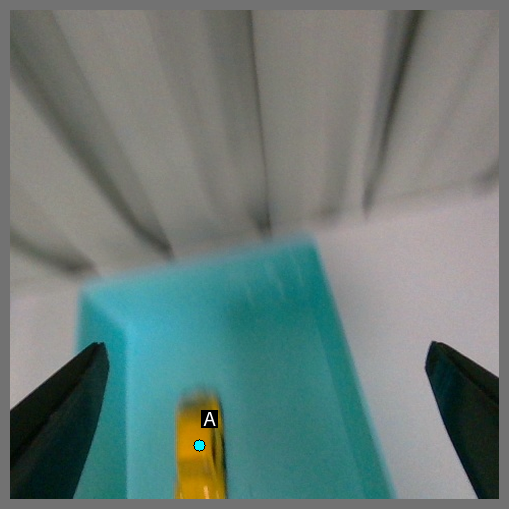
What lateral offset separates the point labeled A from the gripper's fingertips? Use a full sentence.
The TCP must translate sideways to align with the point labeled A, by 3.0 cm left.
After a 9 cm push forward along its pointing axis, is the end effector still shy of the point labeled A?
yes
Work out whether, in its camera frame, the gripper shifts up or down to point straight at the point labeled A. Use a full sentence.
In the gripper's camera frame, the direction toward the point labeled A is down.
